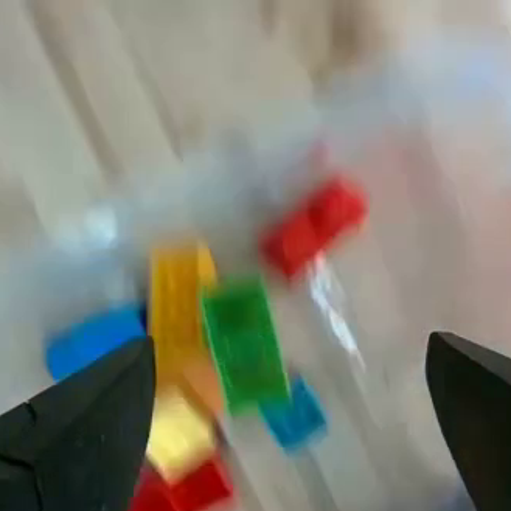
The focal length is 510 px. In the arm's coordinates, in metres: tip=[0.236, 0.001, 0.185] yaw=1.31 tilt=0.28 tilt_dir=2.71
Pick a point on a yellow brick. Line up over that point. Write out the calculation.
Yellow brick: at (180, 441)
Spot straight below the gripper: (263, 292)
Offset right in the image ≈ -0.042 m
Offset up in the image ≈ -0.084 m
Image right, in the arm's axes = (cos(yaw), sin(yaw)) = (cos(1.31), sin(1.31)) = (0.258, 0.966)
Image up, in the arm's axes = (-sin(yaw), cos(yaw)) = (-0.966, 0.258)
Move = offset right × image right + offset up × image up = -0.042 × (0.258, 0.966) + (-0.084) × (-0.966, 0.258) = (0.070, -0.062) m
Goal = tip + move = (0.236, 0.001) + (0.070, -0.062) = (0.306, -0.061) m
Distance to move = √(0.070² + (-0.062)²) = 0.094 m
Lined up to begin with (within 0.02 m)? 0.094 ≥ 0.02, so no
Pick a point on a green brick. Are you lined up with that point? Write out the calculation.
Green brick: at (235, 302)
Spot straight below the gripper: (263, 292)
Offset right in the image ≈ -0.013 m
Offset up in the image ≈ -0.006 m
Image right, in the arm's axes = (cos(yaw), sin(yaw)) = (cos(1.31), sin(1.31)) = (0.258, 0.966)
Image up, in the arm's axes = (-sin(yaw), cos(yaw)) = (-0.966, 0.258)
Move = offset right × image right + offset up × image up = -0.013 × (0.258, 0.966) + (-0.006) × (-0.966, 0.258) = (0.002, -0.014) m
Goal = tip + move = (0.236, 0.001) + (0.002, -0.014) = (0.238, -0.013) m
Distance to move = √(0.002² + (-0.014)²) = 0.014 m
Lined up (within 0.02 m)? 0.014 < 0.02, so yes
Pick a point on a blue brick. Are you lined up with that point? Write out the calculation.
Blue brick: at (114, 326)
Spot straight below the gripper: (263, 292)
Offset right in the image ≈ -0.078 m
Offset up in the image ≈ -0.023 m
Image right, in the arm's axes = (cos(yaw), sin(yaw)) = (cos(1.31), sin(1.31)) = (0.258, 0.966)
Image up, in the arm's axes = (-sin(yaw), cos(yaw)) = (-0.966, 0.258)
Move = offset right × image right + offset up × image up = -0.078 × (0.258, 0.966) + (-0.023) × (-0.966, 0.258) = (0.002, -0.081) m
Goal = tip + move = (0.236, 0.001) + (0.002, -0.081) = (0.238, -0.080) m
Distance to move = √(0.002² + (-0.081)²) = 0.081 m
Lined up (within 0.02 m)? 0.081 ≥ 0.02, so no
